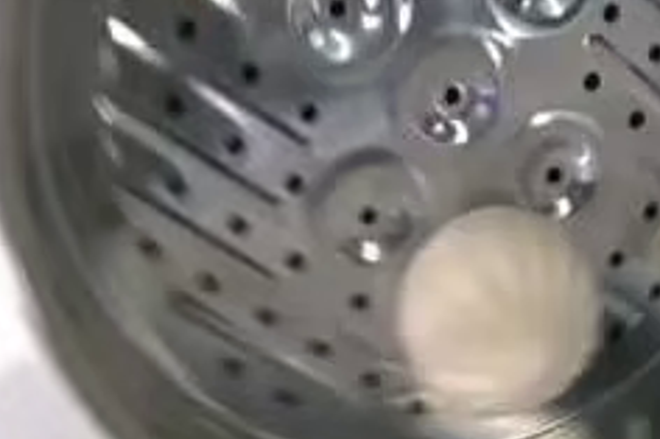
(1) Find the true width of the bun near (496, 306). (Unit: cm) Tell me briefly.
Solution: The width of the bun near (496, 306) is 7.2 cm.
